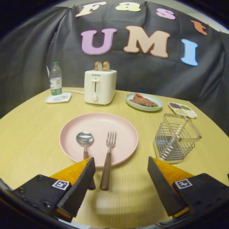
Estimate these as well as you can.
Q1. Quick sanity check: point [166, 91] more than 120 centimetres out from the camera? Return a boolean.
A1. false

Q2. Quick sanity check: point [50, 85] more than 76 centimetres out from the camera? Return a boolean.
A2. false

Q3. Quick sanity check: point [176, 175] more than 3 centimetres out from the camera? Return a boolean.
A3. true

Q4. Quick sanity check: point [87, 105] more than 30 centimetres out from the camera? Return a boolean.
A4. true

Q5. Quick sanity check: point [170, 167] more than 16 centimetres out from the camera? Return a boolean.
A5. false

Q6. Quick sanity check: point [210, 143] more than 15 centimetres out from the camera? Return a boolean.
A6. true

